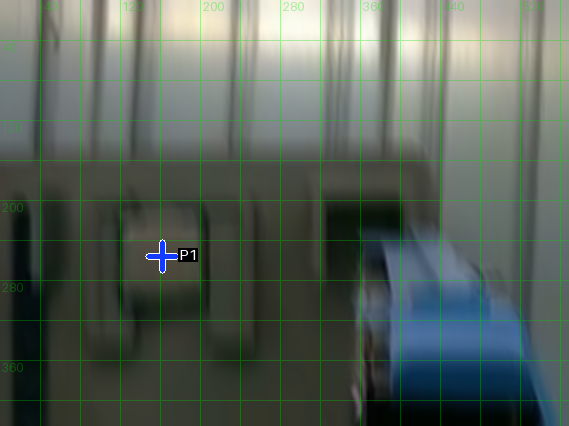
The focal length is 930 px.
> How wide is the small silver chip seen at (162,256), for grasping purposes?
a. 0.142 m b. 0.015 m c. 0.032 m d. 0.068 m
c
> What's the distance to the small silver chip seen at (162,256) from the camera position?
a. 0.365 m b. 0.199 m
a
